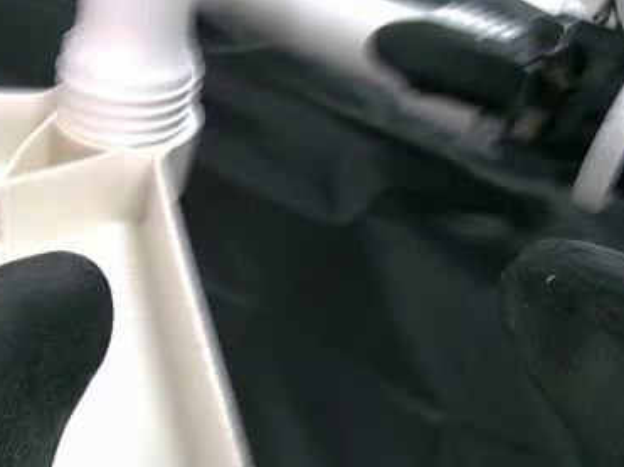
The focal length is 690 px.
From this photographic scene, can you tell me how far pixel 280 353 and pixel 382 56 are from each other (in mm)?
133

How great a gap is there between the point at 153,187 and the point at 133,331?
0.190 feet

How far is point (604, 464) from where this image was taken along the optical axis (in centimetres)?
8.3

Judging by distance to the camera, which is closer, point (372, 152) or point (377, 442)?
point (377, 442)

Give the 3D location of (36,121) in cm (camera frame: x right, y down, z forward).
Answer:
(-11.4, -4.6, 27.3)

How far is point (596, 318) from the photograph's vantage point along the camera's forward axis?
0.082 meters

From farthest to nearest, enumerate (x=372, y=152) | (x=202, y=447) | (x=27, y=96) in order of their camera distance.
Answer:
(x=372, y=152)
(x=27, y=96)
(x=202, y=447)

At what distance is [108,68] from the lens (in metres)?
0.249

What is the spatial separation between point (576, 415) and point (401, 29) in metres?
0.228

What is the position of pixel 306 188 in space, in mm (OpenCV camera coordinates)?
(-3, -22, 341)

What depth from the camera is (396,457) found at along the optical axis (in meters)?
0.237

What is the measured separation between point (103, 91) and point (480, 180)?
8.63 inches

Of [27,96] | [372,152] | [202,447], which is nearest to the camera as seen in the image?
[202,447]

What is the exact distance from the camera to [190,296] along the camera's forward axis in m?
0.212

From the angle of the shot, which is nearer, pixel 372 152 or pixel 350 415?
pixel 350 415

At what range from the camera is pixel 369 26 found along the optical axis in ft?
1.000

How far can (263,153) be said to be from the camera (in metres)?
0.354

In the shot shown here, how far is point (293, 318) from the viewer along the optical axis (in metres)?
0.275

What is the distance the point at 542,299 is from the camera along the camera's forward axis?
95 millimetres

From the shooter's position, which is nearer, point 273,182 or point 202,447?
point 202,447

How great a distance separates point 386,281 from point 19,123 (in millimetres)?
170

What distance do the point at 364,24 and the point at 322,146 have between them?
0.270 ft

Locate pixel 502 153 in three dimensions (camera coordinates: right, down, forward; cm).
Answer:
(8.1, -3.4, 30.0)
